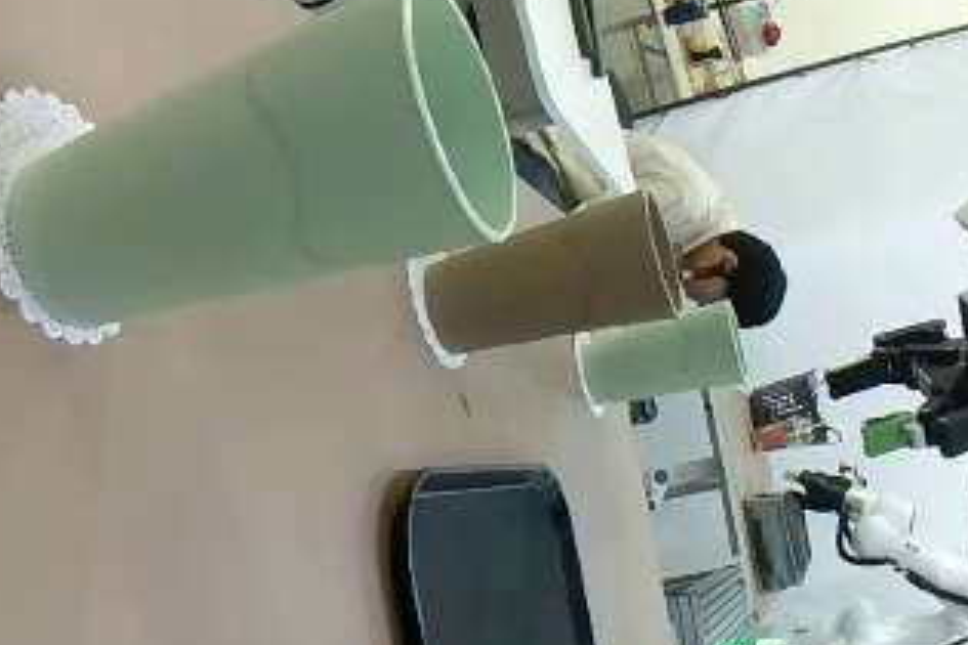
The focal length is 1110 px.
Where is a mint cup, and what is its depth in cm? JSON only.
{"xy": [351, 148], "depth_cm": 30.6}
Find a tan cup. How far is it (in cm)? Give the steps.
Pixel: (597, 268)
Endpoints: (428, 304), (668, 251)
Apparent size = sqrt((668 - 428)^2 + (304 - 251)^2) = 246 px
Physical size ≈ 16.2 cm
Depth = focal length * physical size / apparent size = 1110 * 16.2 / 246 = 73.1 cm
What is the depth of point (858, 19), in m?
4.508
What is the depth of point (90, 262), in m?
0.354
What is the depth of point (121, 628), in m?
0.378
